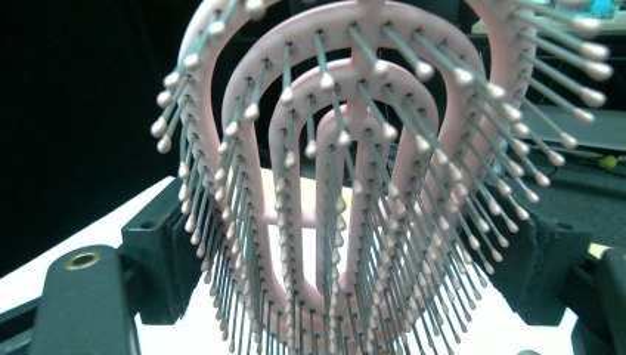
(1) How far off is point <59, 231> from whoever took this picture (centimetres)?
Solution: Looks like 94.8 cm.
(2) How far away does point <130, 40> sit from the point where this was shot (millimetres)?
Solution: 1025 mm from the camera.
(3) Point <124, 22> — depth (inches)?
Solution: Around 39.4 in.
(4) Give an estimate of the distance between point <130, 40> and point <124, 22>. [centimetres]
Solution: Roughly 5.2 cm.
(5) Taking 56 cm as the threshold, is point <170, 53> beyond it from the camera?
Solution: yes
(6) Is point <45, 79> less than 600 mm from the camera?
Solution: no
